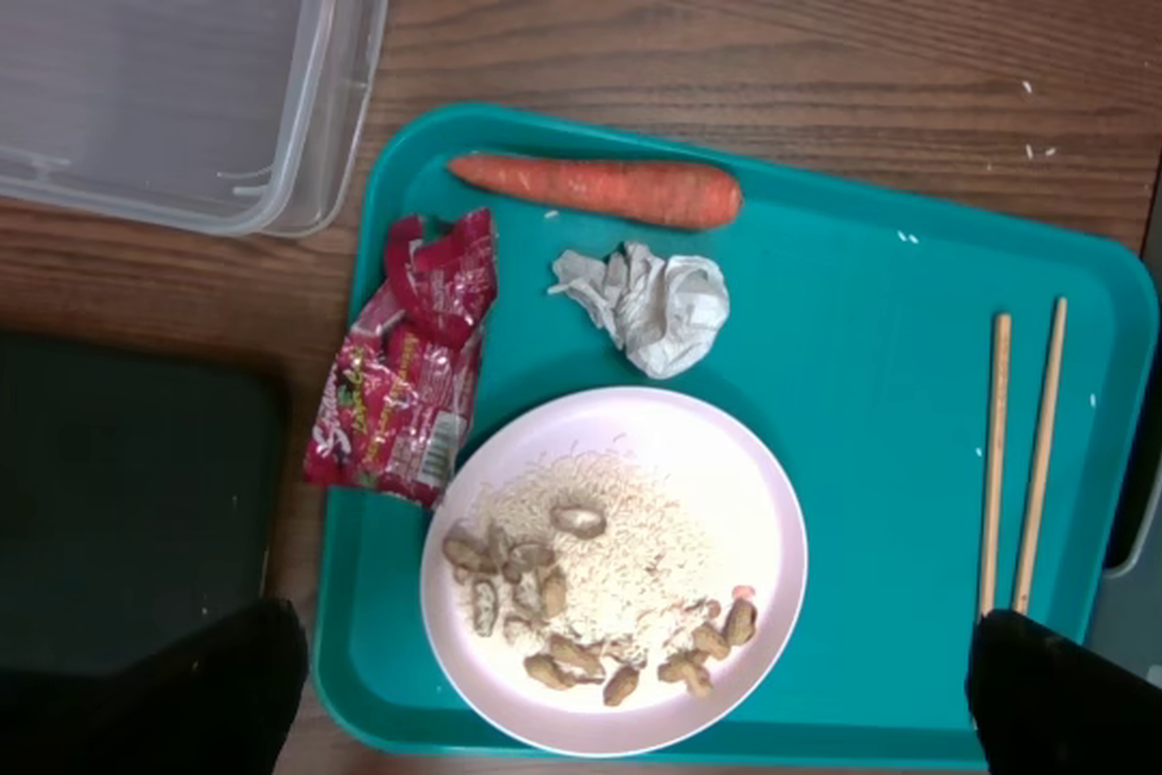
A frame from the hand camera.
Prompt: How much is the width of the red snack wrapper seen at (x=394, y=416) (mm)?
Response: 56

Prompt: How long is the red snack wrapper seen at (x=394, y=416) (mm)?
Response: 113

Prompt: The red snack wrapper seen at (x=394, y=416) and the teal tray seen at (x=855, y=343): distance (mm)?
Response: 227

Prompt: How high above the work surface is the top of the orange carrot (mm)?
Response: 30

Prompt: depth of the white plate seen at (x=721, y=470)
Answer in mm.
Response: 347

